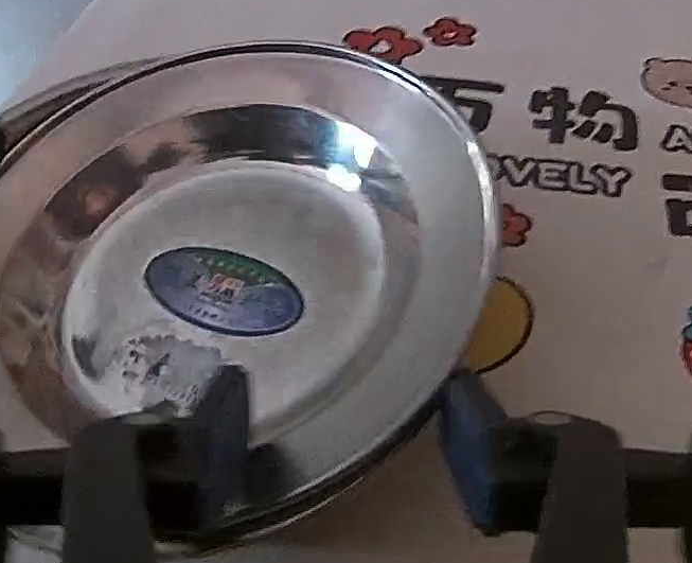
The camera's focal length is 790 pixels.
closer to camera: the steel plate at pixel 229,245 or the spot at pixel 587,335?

the steel plate at pixel 229,245

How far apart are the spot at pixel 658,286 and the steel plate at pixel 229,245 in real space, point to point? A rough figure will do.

13 centimeters

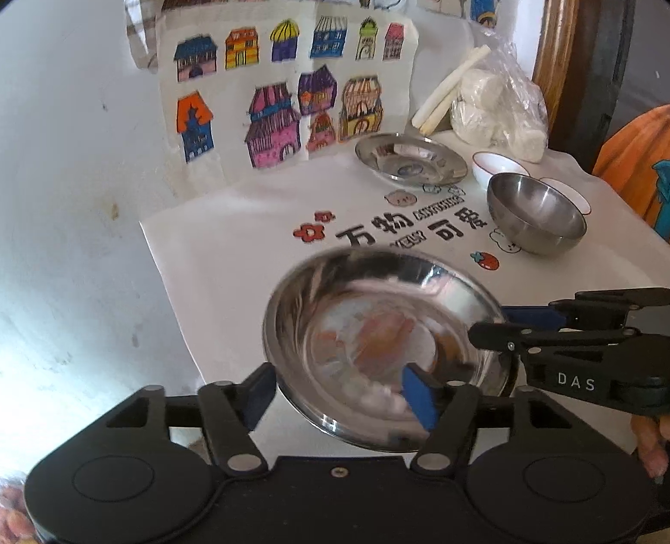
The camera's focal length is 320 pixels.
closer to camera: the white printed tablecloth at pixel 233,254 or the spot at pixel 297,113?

the white printed tablecloth at pixel 233,254

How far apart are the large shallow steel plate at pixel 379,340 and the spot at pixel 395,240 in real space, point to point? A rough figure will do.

14 centimeters

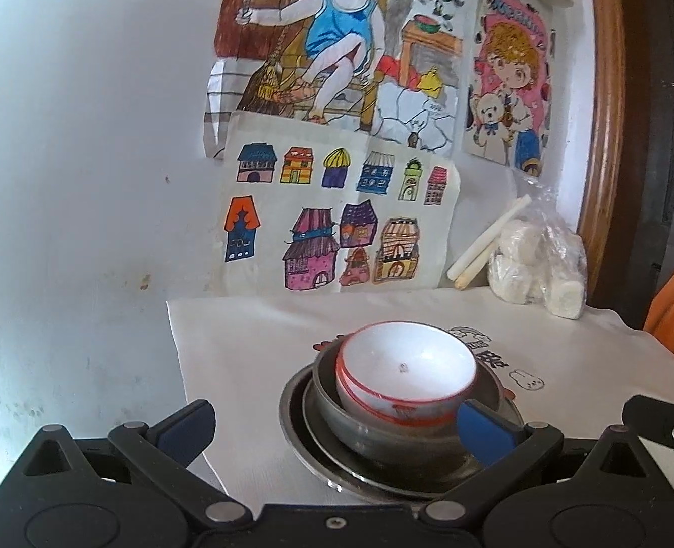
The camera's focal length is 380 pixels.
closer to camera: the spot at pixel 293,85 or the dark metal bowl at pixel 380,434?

the dark metal bowl at pixel 380,434

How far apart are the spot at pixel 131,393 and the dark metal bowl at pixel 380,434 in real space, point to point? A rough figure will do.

39 centimeters

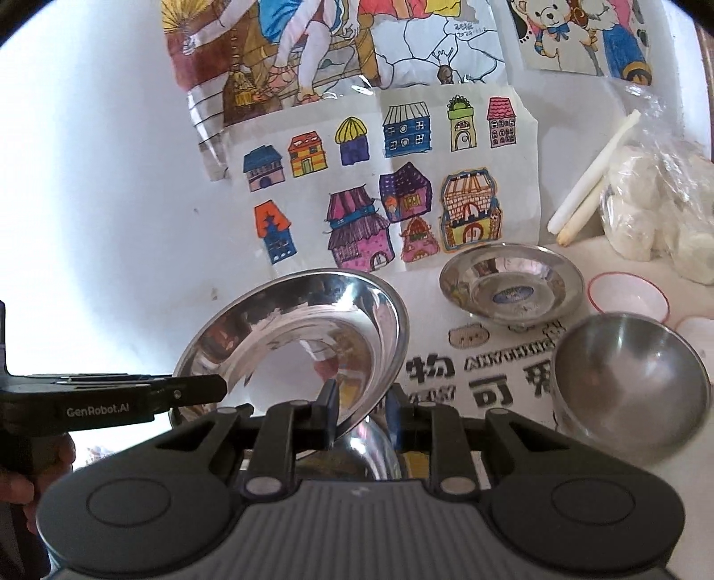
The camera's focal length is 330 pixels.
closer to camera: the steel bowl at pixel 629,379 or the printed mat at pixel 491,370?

the steel bowl

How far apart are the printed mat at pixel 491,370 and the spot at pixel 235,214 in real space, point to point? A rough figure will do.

33 centimeters

